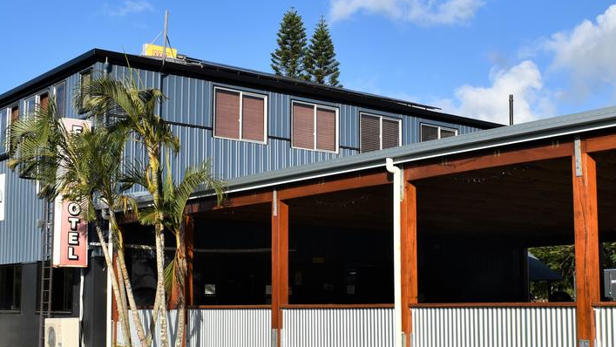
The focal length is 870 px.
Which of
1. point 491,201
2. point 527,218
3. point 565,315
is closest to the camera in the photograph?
point 565,315

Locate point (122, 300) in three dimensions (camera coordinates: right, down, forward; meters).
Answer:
(-3.43, 2.37, 16.62)

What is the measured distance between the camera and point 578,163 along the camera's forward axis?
34.4ft

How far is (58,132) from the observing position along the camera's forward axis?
1622 cm

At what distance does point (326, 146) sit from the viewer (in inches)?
955

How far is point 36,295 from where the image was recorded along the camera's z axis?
21555mm

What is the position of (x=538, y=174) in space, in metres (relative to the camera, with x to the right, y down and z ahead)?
(3.63, 0.02, 13.49)

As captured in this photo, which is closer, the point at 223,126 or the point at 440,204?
the point at 440,204

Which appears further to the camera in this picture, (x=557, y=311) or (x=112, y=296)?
(x=112, y=296)

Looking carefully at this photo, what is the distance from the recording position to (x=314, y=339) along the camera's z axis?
14760 millimetres

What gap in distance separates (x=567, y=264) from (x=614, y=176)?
97.2 ft

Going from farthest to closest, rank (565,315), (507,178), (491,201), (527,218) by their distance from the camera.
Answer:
(527,218) > (491,201) > (507,178) > (565,315)

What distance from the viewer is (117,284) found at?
1722 cm

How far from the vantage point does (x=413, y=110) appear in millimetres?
26102

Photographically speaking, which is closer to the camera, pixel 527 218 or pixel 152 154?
pixel 152 154

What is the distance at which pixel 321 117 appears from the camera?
960 inches

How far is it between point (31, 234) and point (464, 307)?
44.5 feet

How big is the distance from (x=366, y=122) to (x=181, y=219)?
10.2 m

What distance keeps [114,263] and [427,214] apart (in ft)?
22.9

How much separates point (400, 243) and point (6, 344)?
13621 millimetres

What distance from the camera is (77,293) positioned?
2033 cm

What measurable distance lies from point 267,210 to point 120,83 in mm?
4302

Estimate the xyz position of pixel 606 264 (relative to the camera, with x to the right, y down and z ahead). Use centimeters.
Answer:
(1510, 460, 4288)
